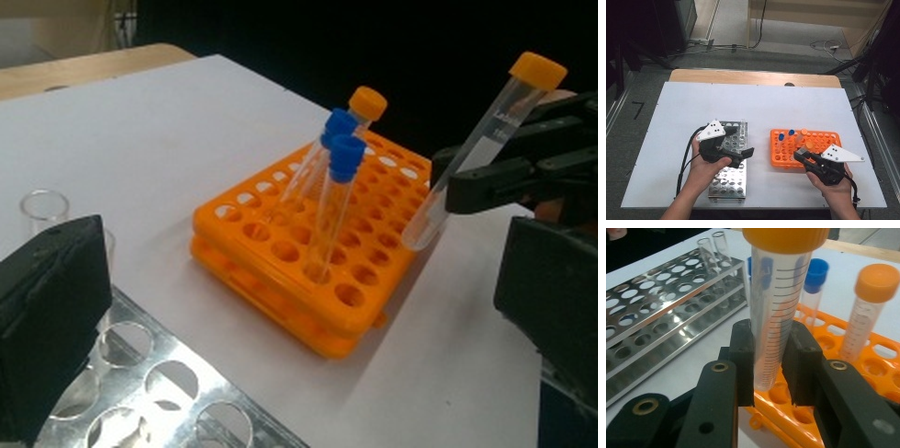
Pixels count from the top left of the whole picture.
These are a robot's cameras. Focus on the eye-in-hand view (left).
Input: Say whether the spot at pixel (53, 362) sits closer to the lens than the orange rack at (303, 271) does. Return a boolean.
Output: true
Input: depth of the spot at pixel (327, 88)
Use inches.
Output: 46.4 inches
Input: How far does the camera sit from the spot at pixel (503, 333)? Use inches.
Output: 12.6 inches
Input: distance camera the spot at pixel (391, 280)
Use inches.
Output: 10.0 inches
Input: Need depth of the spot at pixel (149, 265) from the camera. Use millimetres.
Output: 261 millimetres
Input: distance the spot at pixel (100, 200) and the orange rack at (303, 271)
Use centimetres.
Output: 17.1 centimetres
